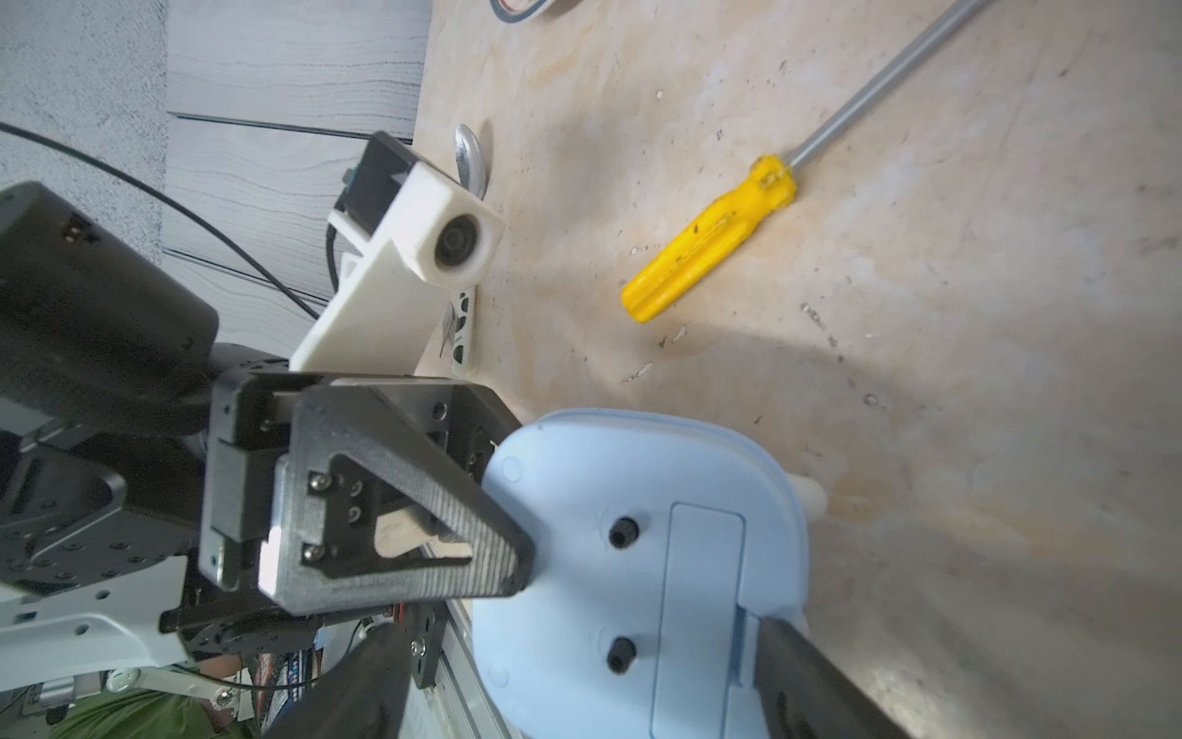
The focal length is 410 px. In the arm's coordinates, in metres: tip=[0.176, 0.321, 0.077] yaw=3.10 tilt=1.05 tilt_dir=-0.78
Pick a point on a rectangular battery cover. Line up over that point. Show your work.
Rectangular battery cover: at (700, 576)
Going straight down, the gripper lands at: (624, 616)
Gap right in the picture ≈ 0.017 m
Gap up in the picture ≈ 0.011 m
Picture right, in the arm's axes = (cos(yaw), sin(yaw)) = (cos(3.10), sin(3.10)) = (-0.999, 0.042)
Picture up, in the arm's axes = (-sin(yaw), cos(yaw)) = (-0.042, -0.999)
Move = gap right * picture right + gap up * picture up = 0.017 * (-0.999, 0.042) + 0.011 * (-0.042, -0.999) = (-0.017, -0.010) m
New position = tip + move = (0.176, 0.321) + (-0.017, -0.010) = (0.159, 0.311) m
Length of the move = sqrt((-0.017)^2 + (-0.010)^2) = 0.01972 m
Lined up before the move (within 0.02 m)? 0.01972 < 0.02, so yes
